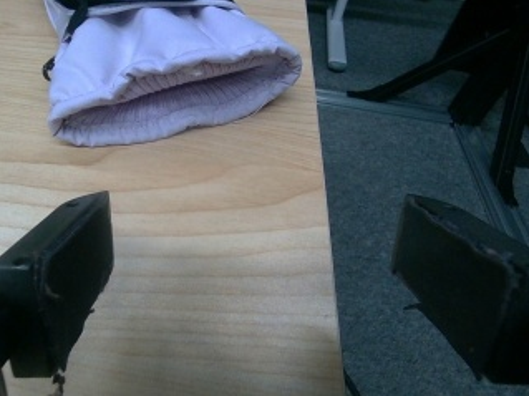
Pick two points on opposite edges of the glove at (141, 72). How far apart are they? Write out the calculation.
Physical size ≈ 11.1 cm
Edge pixels: (53, 72), (299, 72)
Apparent size = 299 - 53 = 246 px
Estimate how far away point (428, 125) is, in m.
1.178
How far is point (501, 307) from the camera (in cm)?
6.3
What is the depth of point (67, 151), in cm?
15.8
